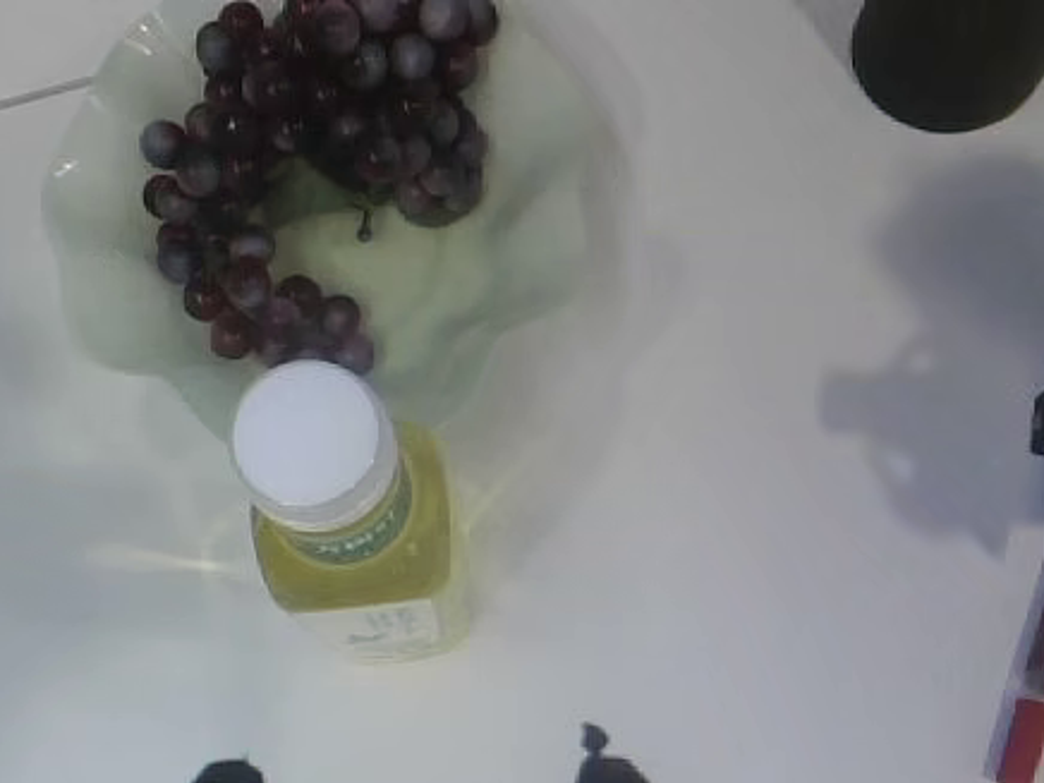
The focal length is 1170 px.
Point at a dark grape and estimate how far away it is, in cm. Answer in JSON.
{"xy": [410, 61], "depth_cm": 46.1}
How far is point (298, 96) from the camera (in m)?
0.461
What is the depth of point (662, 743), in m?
0.457
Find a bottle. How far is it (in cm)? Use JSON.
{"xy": [357, 537], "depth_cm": 31.5}
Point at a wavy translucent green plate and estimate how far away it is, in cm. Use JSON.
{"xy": [436, 288], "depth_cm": 51.2}
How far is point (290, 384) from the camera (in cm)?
28.9
